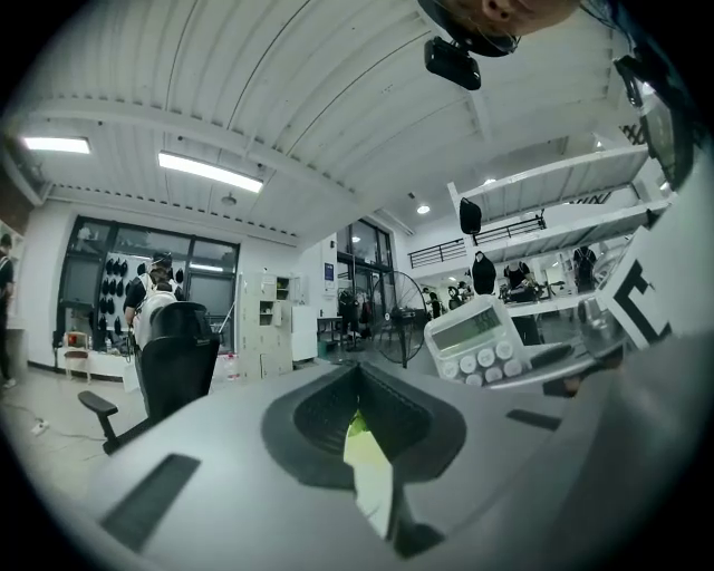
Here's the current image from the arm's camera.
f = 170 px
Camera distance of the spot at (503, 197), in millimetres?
roughly 987 millimetres
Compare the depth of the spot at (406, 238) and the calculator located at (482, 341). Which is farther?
the spot at (406, 238)
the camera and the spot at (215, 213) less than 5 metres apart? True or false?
true
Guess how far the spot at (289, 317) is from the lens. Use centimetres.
roughly 282.3 centimetres
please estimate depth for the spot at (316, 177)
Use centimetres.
roughly 186.7 centimetres
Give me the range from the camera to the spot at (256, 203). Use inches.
roughly 91.1 inches
